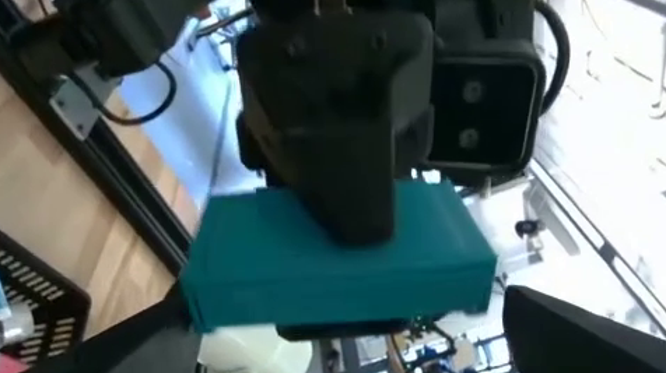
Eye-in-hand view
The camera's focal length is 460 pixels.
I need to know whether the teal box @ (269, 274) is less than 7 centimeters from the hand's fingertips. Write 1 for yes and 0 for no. 1
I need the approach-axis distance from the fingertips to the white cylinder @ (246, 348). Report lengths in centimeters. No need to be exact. 29 centimeters.
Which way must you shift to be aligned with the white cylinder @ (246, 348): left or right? Left.
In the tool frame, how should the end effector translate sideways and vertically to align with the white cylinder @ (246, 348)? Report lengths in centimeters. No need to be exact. 9 centimeters to the left, then 21 centimeters down.
